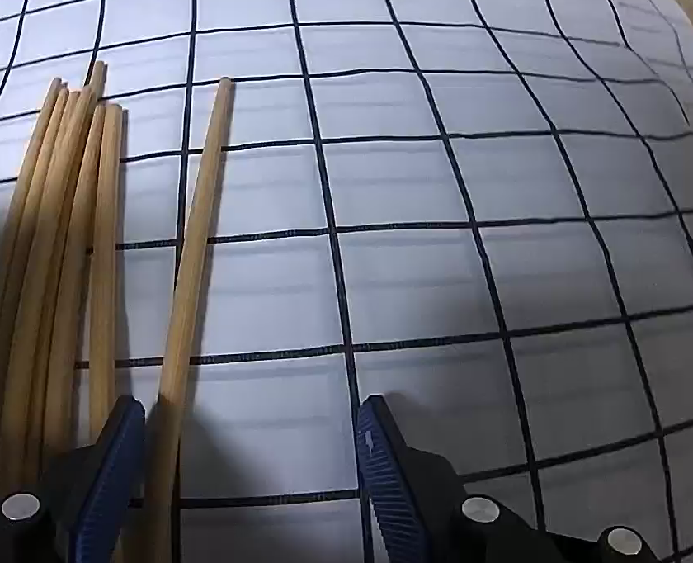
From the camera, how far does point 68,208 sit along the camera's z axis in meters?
0.152

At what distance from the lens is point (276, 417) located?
0.127 metres

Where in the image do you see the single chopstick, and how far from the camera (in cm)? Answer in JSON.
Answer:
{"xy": [195, 235], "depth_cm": 15.0}

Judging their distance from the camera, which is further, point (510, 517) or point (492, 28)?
point (492, 28)

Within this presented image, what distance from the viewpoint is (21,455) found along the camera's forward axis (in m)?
0.109

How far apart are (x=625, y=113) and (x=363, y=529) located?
0.203 metres

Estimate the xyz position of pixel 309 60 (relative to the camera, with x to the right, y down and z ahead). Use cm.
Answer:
(-1.3, -9.3, 20.0)

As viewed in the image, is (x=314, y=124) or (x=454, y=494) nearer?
(x=454, y=494)

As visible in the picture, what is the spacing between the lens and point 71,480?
77 mm

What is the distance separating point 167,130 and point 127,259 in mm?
58

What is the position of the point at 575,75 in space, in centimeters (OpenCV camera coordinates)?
(11.3, -9.6, 21.1)

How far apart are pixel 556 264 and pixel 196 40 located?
0.175 m

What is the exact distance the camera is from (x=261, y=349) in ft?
0.446

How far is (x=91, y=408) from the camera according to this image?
120mm

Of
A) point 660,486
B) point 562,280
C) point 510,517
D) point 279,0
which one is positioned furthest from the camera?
point 279,0

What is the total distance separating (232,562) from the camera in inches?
4.22

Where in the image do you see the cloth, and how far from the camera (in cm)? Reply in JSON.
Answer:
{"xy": [496, 227], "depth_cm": 16.4}

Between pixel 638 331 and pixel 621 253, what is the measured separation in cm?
2.9

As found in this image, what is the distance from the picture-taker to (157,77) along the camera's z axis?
0.624ft
